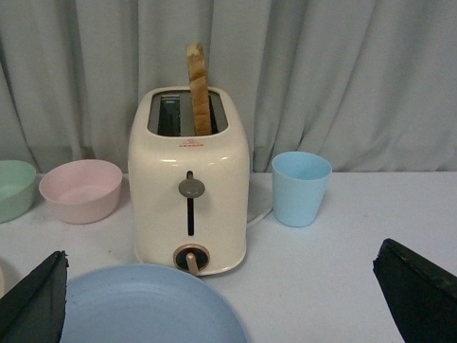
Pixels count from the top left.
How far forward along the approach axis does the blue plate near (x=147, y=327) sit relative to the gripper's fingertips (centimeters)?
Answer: It's 16.9 cm.
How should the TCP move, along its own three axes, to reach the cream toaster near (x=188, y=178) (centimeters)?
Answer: The gripper should go 0.4 cm right, 11.5 cm down and 22.6 cm forward.
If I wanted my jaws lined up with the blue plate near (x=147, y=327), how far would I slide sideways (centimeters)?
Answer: 3.7 cm left, roughly.
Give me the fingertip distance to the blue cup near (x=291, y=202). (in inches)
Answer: Roughly 16.3 in.
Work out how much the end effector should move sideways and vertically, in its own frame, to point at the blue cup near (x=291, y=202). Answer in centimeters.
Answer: The sideways and vertical offset from the gripper's axis to the blue cup near (x=291, y=202) is 14.2 cm right and 21.3 cm down.
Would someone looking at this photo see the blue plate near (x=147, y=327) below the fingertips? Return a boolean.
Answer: True.
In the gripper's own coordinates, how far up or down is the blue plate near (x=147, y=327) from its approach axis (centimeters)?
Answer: For the arm to point straight at the blue plate near (x=147, y=327), its up/down shift in gripper coordinates is 25.5 cm down.
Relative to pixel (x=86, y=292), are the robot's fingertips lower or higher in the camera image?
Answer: In the camera image, the robot's fingertips appear higher than pixel (x=86, y=292).
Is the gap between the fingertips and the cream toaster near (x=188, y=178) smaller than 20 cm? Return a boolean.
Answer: False
